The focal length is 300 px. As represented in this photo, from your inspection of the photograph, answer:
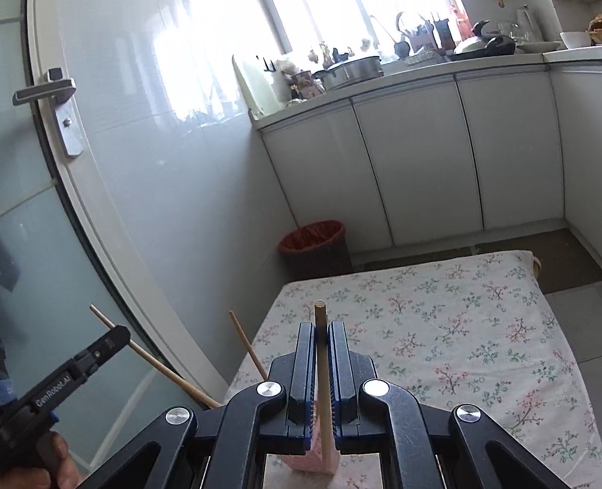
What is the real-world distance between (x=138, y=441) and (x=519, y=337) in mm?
514

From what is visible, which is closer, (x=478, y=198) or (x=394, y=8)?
(x=478, y=198)

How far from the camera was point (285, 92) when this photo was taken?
1.422 metres

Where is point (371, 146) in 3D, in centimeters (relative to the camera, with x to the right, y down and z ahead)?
(25.9, -36.9, 105.6)

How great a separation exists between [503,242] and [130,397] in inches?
53.56

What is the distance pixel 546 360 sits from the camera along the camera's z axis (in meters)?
0.303

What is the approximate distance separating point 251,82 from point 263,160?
355mm

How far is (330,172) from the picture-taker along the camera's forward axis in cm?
116.1

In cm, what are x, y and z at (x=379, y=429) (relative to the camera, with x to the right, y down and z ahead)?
(1.9, 4.7, 6.3)

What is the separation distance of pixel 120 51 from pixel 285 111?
0.671 m

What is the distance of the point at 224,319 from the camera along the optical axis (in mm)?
814

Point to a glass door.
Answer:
(32, 253)

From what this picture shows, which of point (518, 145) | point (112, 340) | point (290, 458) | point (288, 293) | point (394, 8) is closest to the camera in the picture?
point (112, 340)

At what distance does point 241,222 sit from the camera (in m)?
0.980

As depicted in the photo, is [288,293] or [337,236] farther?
[337,236]

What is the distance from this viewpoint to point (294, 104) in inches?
41.81

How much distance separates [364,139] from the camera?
1053mm

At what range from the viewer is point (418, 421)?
0.060 m
